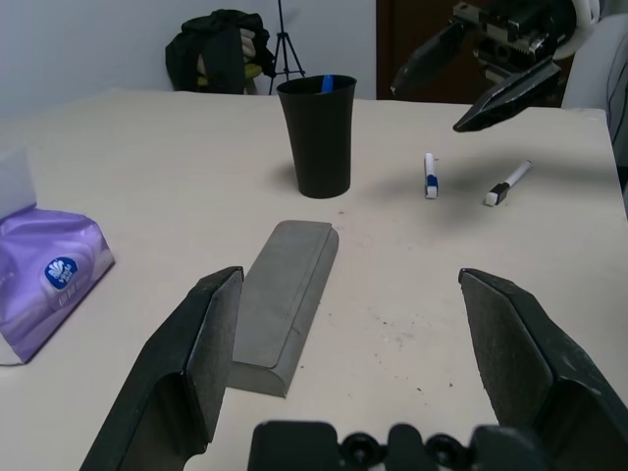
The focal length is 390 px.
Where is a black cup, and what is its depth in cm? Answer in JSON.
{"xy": [317, 117], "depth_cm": 36.3}
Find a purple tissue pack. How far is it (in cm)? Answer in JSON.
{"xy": [55, 254], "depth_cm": 28.9}
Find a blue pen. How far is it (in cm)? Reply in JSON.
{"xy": [328, 80], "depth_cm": 40.8}
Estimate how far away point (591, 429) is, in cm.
6.9
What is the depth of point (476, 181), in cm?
42.1
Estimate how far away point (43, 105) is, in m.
1.332
